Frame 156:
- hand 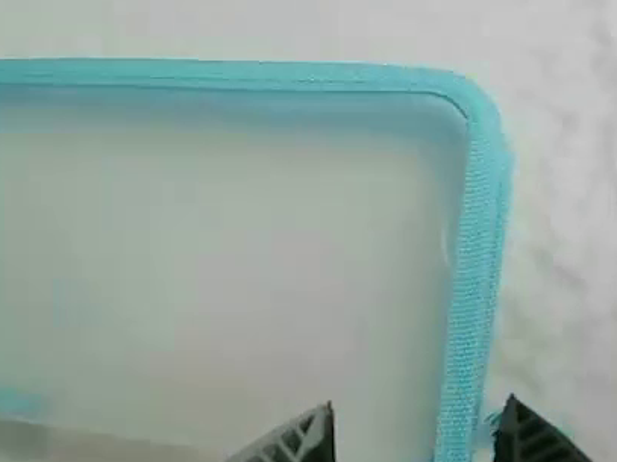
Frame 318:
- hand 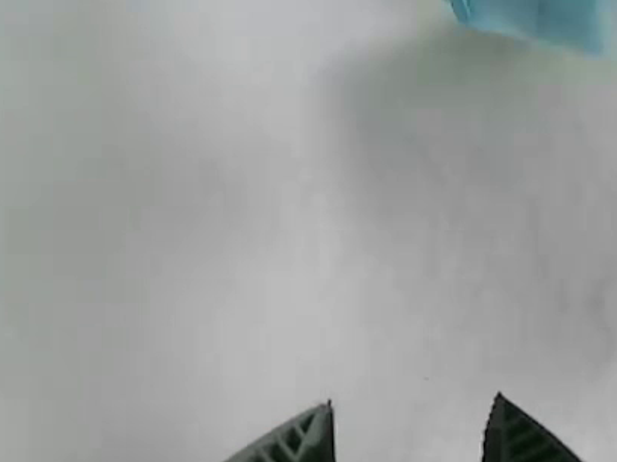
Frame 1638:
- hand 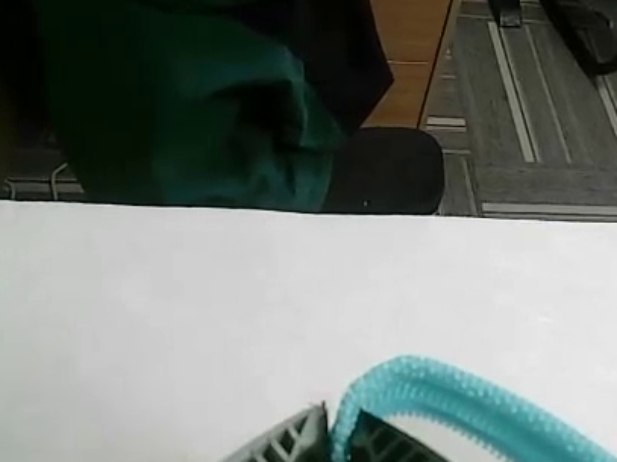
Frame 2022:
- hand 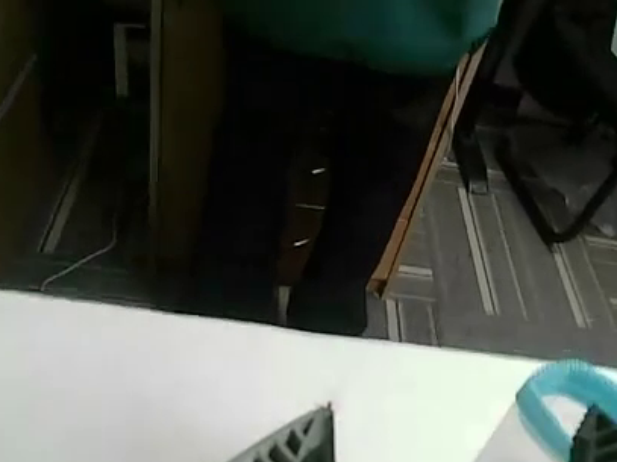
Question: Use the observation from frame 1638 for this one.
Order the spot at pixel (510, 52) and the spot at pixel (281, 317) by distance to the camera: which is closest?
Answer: The spot at pixel (281, 317) is closer to the camera.

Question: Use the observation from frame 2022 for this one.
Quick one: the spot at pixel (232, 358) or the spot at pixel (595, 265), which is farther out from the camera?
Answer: I think the spot at pixel (595, 265).

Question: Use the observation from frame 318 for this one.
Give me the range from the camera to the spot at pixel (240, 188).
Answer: It's about 26.1 cm away.

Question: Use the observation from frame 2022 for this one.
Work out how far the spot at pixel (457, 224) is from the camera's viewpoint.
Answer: Close to 177.8 cm.

